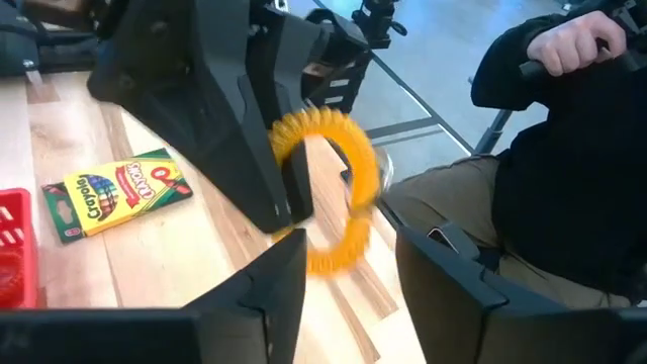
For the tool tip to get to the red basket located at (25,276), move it 203mm left, 71mm down and 78mm forward.
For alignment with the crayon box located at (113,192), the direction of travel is left.
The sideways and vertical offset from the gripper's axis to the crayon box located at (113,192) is 216mm left and 59mm down.
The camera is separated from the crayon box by 314mm.
